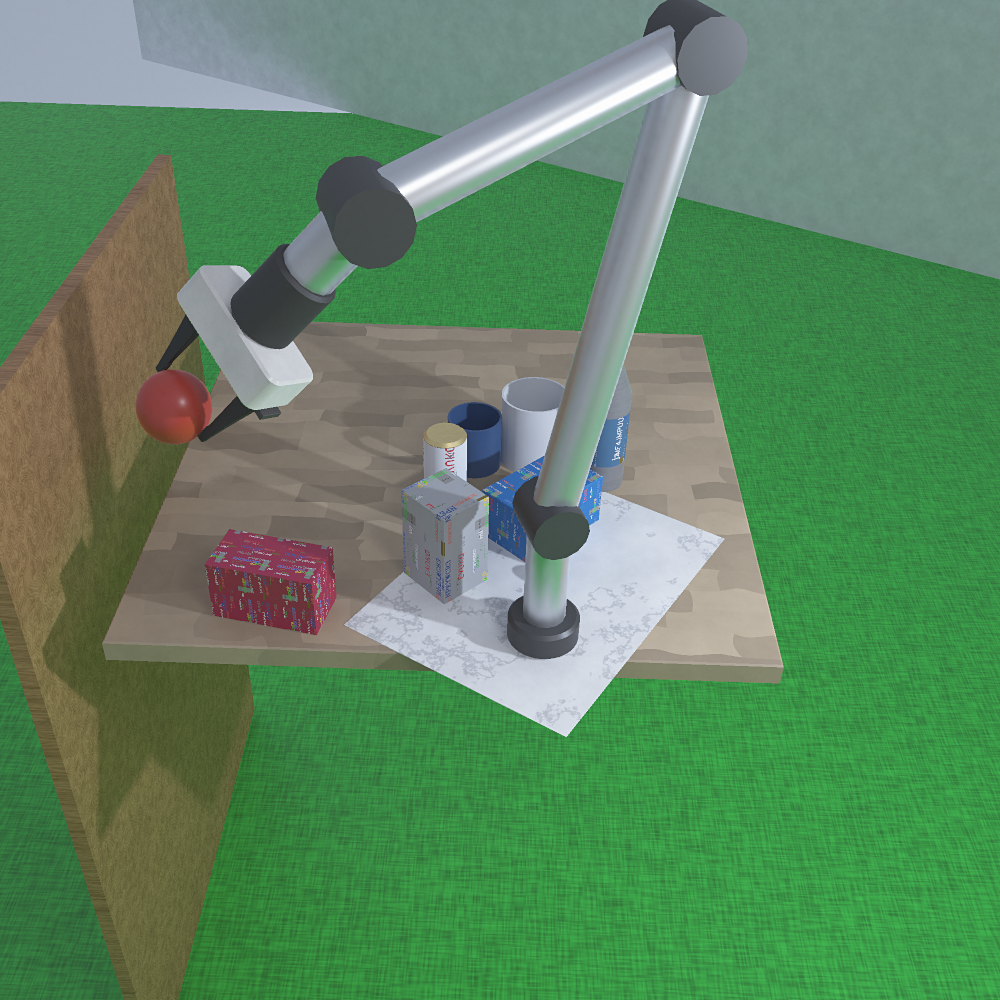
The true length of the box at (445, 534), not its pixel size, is 0.5 ft.
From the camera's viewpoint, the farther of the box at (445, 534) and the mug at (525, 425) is the mug.
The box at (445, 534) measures 0.3 ft across.
